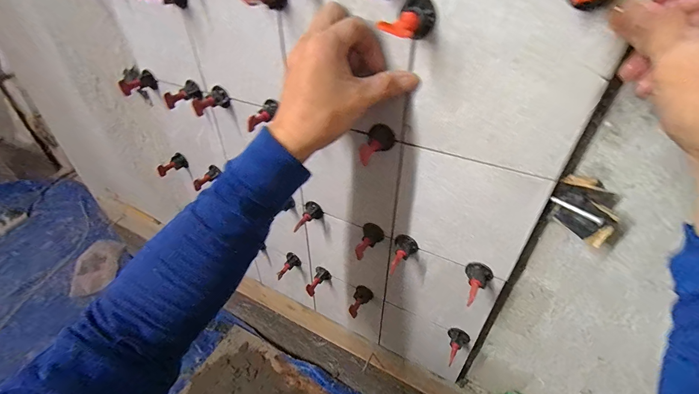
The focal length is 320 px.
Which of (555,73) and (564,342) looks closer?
(555,73)

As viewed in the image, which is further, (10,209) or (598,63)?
(10,209)

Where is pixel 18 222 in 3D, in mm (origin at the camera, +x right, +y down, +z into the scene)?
(-1530, 120, 1457)

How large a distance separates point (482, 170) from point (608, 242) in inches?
5.72

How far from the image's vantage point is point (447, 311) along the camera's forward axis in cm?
47.0

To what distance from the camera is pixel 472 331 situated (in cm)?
46.5

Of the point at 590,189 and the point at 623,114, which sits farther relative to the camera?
the point at 590,189

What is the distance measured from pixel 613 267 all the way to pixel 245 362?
0.958 metres

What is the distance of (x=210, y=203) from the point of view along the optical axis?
27.2 cm

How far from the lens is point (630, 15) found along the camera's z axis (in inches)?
7.98

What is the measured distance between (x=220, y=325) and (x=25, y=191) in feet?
4.284

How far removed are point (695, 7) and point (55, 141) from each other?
226.1 cm

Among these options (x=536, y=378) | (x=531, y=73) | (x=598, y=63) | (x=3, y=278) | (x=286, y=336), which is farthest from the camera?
(x=3, y=278)

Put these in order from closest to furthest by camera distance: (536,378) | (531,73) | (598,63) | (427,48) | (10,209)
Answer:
(598,63) < (531,73) < (427,48) < (536,378) < (10,209)

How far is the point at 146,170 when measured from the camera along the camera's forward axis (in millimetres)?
763

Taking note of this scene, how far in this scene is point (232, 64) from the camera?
0.404m

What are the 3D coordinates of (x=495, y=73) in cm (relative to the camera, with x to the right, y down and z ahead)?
(12.0, -10.2, 26.0)

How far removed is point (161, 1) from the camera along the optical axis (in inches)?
14.50

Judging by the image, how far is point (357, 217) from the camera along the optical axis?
44.5 centimetres

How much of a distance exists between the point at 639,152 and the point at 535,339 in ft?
0.977

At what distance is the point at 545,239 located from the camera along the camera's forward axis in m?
0.349

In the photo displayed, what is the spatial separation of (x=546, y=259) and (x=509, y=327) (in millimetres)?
146

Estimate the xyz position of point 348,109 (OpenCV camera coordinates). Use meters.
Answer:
(-0.001, -0.075, 0.272)
